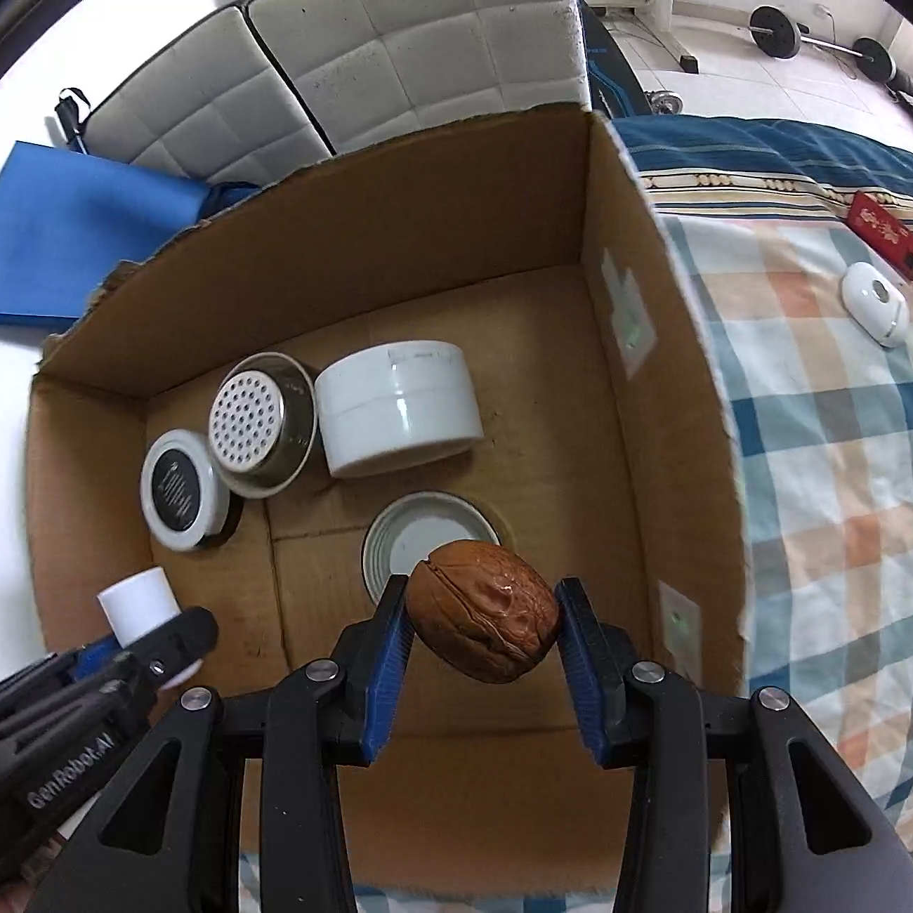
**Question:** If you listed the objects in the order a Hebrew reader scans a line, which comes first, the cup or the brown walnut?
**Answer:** The brown walnut.

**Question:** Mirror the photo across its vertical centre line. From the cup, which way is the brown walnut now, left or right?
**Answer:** Left.

